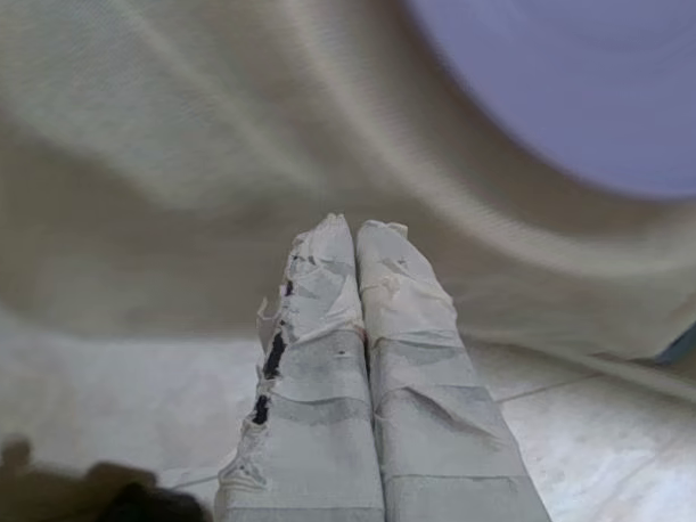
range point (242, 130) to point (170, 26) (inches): 1.1
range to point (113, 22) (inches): 5.6
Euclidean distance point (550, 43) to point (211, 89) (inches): 3.4
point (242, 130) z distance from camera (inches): 6.4
